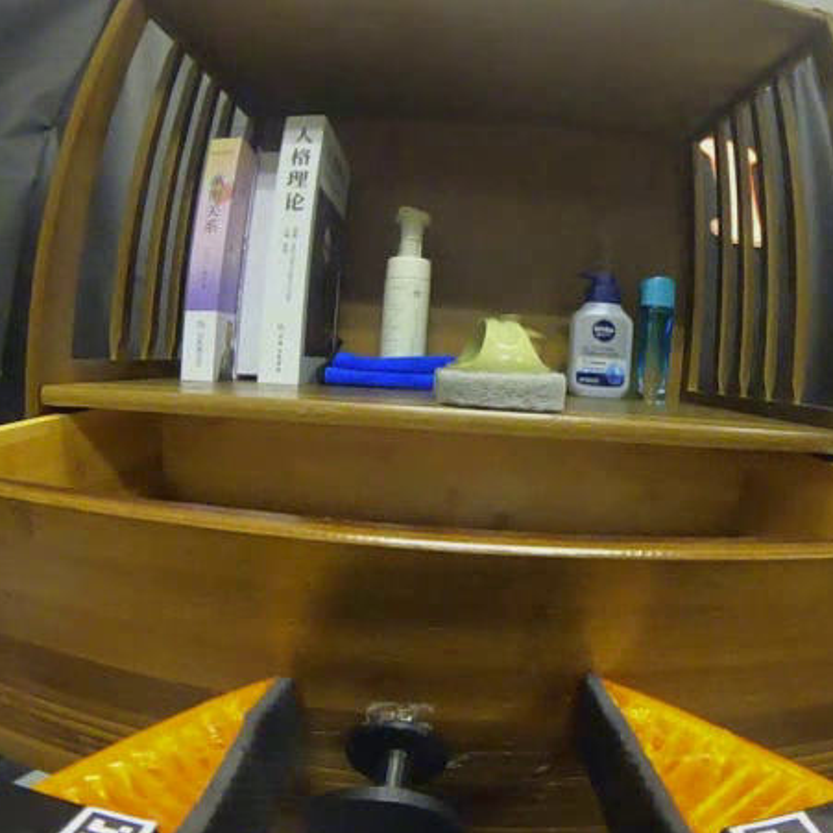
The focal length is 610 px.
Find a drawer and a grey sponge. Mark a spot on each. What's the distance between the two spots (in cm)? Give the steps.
Drawer: pixel (102, 562), depth ≈ 13.9 cm
Grey sponge: pixel (529, 392), depth ≈ 33.2 cm
Gap in the image plane ≈ 15.2 cm
Depth gap = 33.2 − 13.9 = 19.3 cm
Straight-line distance = √(gap in the image plane² + depth gap²) = √(15.2² + 19.3²) = 24.6 cm
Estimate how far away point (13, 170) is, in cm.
68.7
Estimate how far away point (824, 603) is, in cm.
13.8
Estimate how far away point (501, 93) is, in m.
0.536
